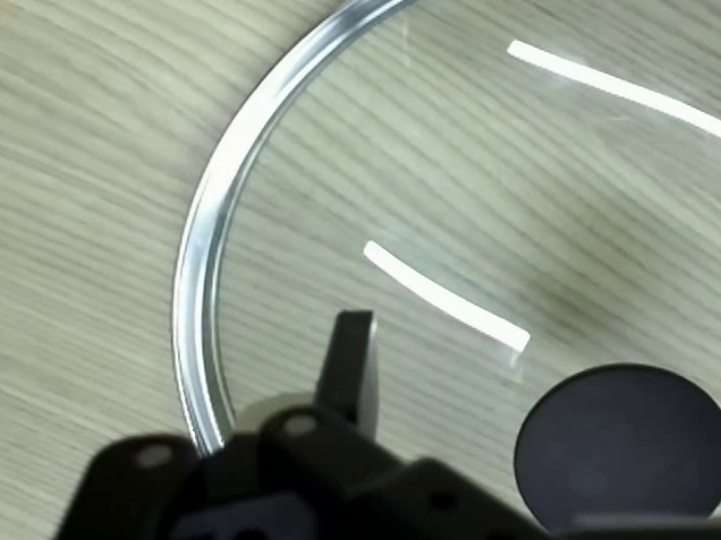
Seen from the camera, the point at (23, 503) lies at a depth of 13.1 inches.
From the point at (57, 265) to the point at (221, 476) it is 7.8 inches.
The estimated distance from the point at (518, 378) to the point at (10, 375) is 7.1 inches.
